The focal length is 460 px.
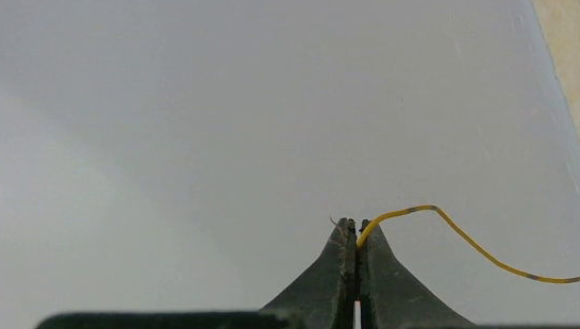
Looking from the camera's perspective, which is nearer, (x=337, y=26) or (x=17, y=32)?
(x=337, y=26)

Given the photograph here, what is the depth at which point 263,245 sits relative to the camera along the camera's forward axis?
51.1cm

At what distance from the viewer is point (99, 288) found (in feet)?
1.742

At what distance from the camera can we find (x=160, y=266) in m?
0.526

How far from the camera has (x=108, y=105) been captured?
58.9 centimetres

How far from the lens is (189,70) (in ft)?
1.910

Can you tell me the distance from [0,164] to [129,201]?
0.166 metres

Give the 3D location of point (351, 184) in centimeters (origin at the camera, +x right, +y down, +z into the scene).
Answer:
(7.0, 2.3, 50.9)

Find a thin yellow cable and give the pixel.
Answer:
[543, 279]

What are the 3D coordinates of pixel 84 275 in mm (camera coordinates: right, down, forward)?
(-221, 122, 538)

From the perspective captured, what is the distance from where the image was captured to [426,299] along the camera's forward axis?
82mm

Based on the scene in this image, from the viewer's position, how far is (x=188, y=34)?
596 mm

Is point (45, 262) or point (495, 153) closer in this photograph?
point (495, 153)

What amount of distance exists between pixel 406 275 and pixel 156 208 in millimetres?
480

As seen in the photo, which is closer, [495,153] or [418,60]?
[495,153]

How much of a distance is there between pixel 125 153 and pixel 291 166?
196 mm

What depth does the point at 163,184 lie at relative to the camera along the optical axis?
550mm

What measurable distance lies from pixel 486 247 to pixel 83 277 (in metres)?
0.440
